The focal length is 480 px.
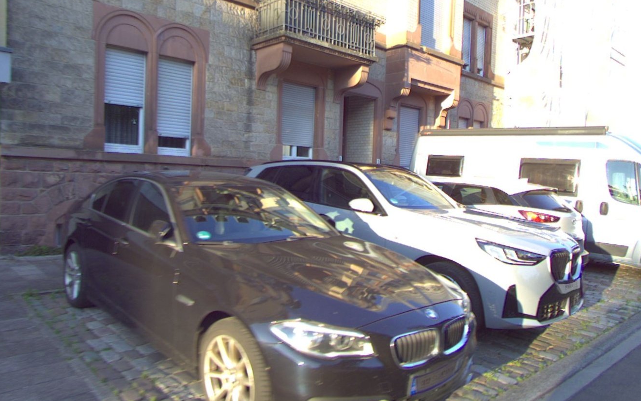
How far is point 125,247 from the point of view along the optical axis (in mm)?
3934

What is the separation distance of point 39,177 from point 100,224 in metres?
3.73

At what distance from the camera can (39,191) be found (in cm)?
724

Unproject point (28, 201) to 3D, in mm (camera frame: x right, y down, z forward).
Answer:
(-4552, 14, 7141)

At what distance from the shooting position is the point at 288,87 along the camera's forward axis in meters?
11.2

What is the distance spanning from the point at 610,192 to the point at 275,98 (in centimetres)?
665

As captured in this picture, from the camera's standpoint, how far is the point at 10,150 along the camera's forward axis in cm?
687

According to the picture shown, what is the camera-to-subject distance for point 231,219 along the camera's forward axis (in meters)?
4.82

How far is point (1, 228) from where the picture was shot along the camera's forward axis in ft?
22.6

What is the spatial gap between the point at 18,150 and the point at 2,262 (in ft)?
5.38

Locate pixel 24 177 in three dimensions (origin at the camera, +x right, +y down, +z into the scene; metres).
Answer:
(-4.58, -0.34, 7.08)

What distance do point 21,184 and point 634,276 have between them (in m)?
10.1

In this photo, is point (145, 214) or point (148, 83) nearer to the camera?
point (145, 214)

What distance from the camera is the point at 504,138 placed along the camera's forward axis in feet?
32.3

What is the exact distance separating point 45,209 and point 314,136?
6.42 meters

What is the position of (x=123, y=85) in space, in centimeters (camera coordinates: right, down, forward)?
(-357, -200, 841)

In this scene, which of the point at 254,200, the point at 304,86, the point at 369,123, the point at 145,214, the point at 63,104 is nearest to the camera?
the point at 145,214

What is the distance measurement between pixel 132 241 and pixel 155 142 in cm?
620

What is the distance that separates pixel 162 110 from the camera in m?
8.98

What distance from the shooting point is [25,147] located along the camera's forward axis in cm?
702

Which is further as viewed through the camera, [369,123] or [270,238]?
[369,123]

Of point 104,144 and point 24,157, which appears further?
point 104,144

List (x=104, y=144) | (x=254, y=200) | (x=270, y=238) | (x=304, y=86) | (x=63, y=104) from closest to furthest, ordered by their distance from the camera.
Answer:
(x=270, y=238) < (x=254, y=200) < (x=63, y=104) < (x=104, y=144) < (x=304, y=86)
